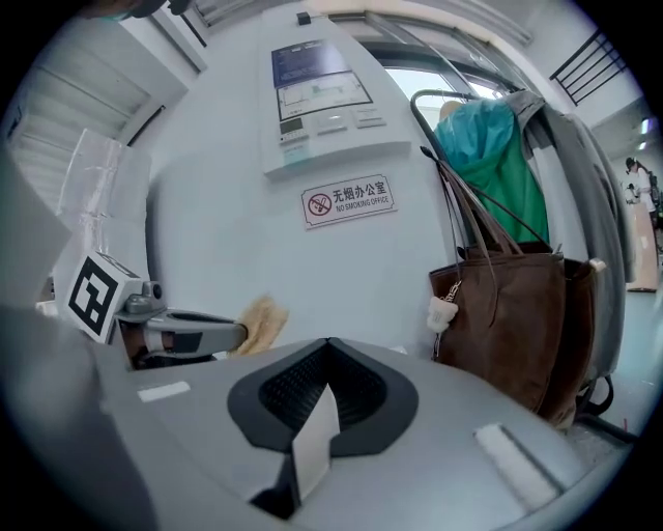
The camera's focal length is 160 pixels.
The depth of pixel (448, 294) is 32.3 centimeters.
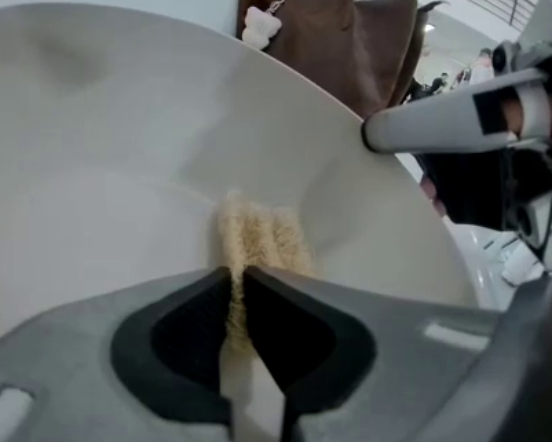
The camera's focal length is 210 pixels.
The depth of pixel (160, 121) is 11.1 centimeters.
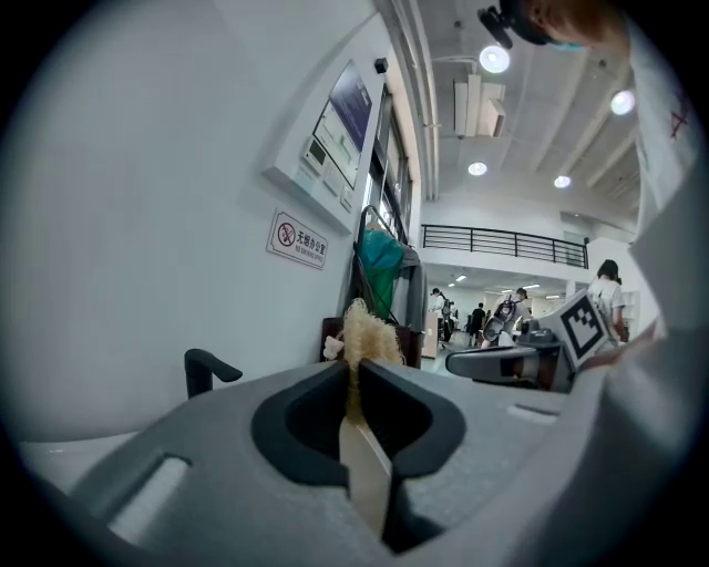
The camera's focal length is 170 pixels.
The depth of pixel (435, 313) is 340.0 centimeters.
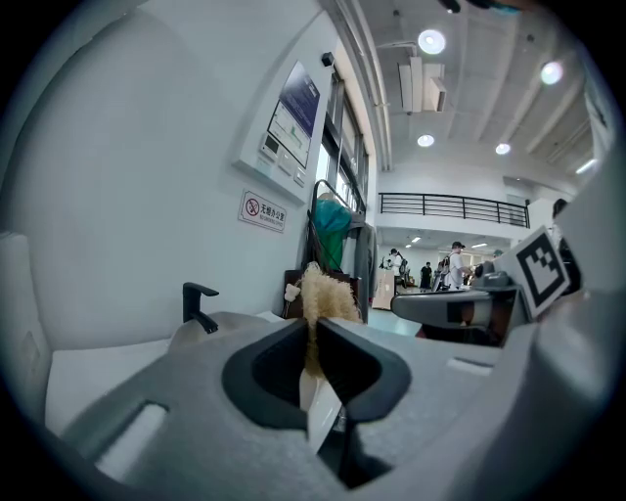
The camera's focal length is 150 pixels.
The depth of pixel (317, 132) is 79.5 centimeters.
